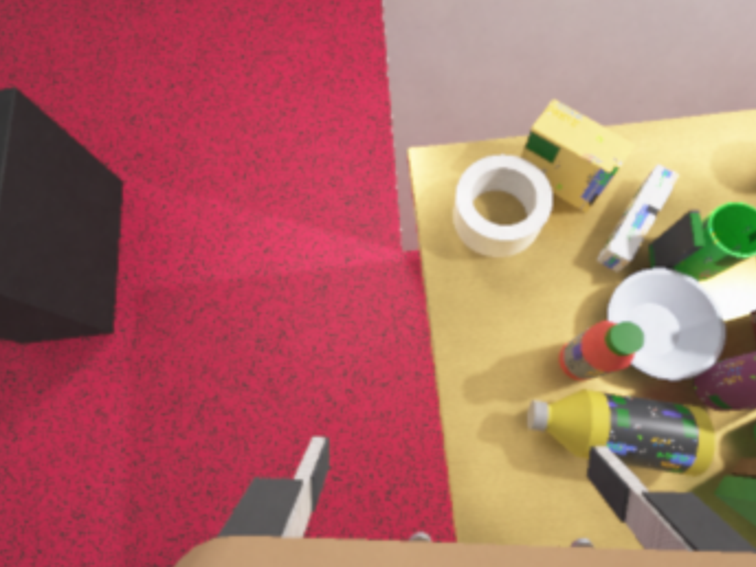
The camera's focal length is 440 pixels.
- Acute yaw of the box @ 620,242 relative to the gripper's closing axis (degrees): 59 degrees
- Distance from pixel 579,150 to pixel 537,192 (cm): 5.9cm
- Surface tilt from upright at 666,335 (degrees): 88 degrees
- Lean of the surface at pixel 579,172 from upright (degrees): 0 degrees
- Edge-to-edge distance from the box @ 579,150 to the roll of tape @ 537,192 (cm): 1.5cm
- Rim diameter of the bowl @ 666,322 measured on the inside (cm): 11.3cm
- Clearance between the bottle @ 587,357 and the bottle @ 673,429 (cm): 1.5cm
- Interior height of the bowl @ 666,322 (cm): 3.0cm
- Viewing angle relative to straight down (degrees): 21 degrees
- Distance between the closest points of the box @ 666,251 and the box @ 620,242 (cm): 1.5cm
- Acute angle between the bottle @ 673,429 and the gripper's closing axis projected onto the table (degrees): 7 degrees
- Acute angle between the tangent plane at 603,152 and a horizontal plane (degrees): 1 degree
